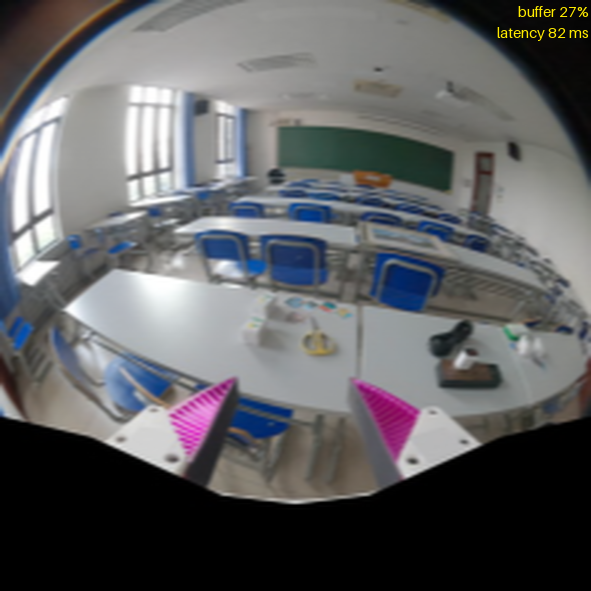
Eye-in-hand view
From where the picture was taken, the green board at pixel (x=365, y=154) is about 18.5ft away.
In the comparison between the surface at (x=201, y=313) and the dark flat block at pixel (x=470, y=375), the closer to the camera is the dark flat block at pixel (x=470, y=375).
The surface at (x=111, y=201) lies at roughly 7.8ft from the camera.
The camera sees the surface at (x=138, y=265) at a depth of 9.0ft.
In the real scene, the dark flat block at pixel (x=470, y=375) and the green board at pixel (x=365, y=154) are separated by 22.8ft, point to point.
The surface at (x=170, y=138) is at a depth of 10.6ft.
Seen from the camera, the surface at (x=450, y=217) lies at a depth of 7.8ft.
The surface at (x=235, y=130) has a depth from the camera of 17.7ft.
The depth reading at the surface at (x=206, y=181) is 15.4ft.
